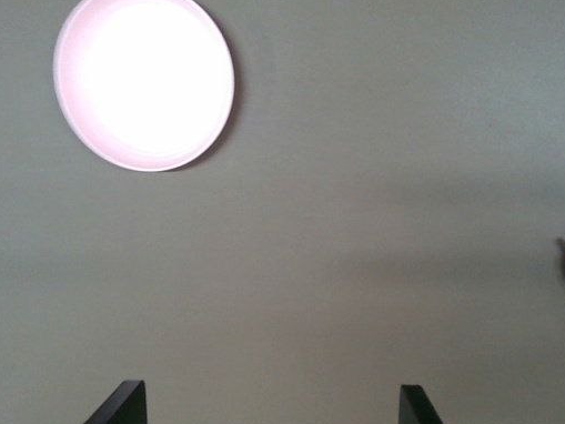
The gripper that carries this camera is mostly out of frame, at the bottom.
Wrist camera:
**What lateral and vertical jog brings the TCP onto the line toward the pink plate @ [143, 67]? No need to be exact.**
7 inches left, then 9 inches up.

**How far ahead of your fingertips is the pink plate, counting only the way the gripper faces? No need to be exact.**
Around 13 inches.

